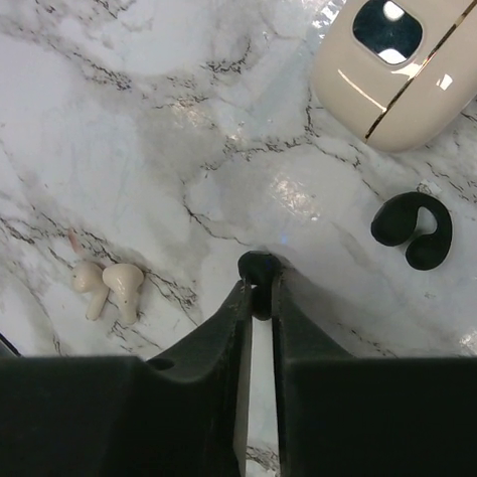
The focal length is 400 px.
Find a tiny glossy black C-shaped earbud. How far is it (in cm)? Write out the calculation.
Pixel: (394, 220)
Edges: (386, 204), (448, 251)
Apparent size = √((448 - 386)² + (251 - 204)²) = 78 px
True size ≈ 2.6 cm
Distance from the camera = focal length · true size / apparent size = 400 · 2.6 / 78 = 13.3 cm
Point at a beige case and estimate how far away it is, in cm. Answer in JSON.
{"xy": [394, 107], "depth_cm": 10.9}
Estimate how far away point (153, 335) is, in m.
0.19
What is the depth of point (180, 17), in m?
0.15
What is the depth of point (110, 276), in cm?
17.4
